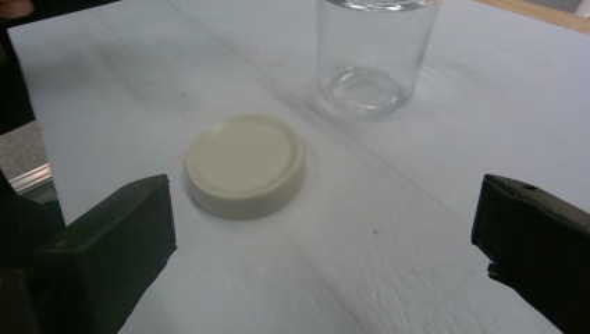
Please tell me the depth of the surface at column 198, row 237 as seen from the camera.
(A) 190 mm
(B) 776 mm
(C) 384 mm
A
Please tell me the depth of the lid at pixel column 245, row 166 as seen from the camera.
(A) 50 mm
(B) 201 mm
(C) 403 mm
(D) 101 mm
B
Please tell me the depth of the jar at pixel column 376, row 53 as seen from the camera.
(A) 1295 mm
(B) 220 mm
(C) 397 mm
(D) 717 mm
B
